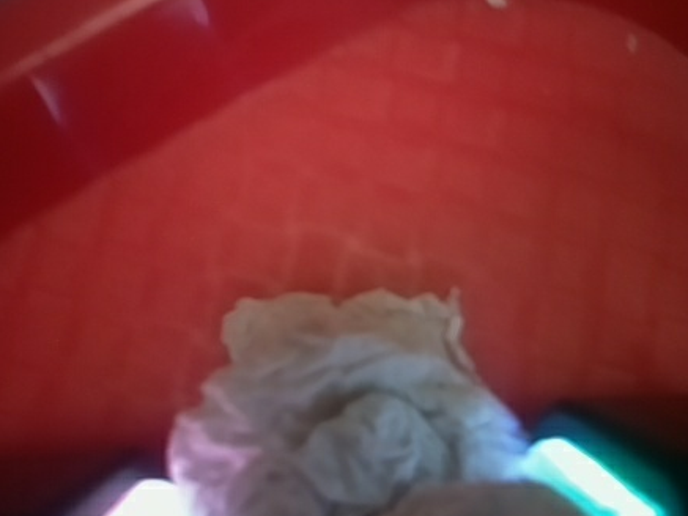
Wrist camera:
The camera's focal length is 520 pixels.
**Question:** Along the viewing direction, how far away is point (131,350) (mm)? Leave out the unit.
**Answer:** 74

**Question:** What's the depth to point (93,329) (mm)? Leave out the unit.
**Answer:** 74

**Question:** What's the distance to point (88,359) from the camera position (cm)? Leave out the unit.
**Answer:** 7.3

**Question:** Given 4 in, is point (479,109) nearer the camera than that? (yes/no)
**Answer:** Yes

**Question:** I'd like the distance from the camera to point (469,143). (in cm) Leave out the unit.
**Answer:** 8.0

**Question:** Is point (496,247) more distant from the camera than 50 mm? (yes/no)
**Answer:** Yes

